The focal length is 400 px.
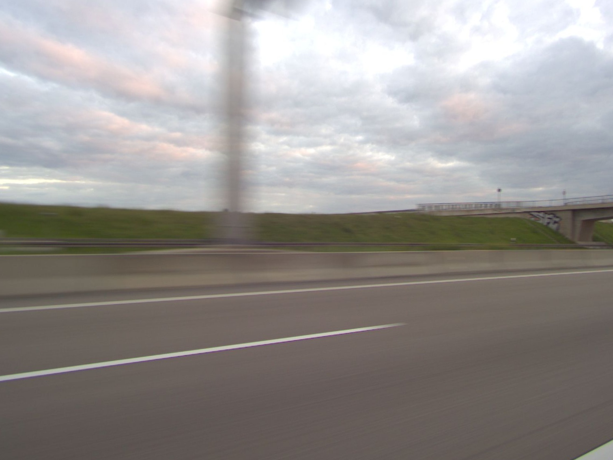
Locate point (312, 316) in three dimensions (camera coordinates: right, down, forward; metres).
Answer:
(0.10, 1.46, 7.00)

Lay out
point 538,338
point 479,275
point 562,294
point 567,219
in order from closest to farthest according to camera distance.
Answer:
point 538,338
point 562,294
point 479,275
point 567,219

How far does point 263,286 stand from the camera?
10154mm

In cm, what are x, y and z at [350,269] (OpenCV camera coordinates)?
(134, 116, 1214)

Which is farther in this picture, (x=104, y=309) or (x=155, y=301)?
(x=155, y=301)

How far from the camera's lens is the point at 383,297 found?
892 cm

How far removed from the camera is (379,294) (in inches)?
370

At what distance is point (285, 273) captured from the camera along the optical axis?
431 inches

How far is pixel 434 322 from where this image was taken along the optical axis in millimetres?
6696

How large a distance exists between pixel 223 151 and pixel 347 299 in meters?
5.48

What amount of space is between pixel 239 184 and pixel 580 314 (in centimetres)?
852

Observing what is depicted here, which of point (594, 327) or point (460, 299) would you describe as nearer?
point (594, 327)

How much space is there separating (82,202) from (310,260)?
27.1 meters

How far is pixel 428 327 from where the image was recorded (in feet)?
20.8

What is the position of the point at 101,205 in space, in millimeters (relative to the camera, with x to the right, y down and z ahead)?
(-16331, -1902, 31760)

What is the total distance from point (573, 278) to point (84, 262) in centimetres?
1517

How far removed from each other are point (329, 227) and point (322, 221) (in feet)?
3.95

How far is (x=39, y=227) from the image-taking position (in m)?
27.3

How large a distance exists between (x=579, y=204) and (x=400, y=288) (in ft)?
213

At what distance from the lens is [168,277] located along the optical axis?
9.40 metres

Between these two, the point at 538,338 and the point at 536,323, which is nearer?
the point at 538,338

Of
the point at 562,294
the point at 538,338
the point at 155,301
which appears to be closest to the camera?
the point at 538,338

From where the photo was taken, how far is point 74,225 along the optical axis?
28.6 meters
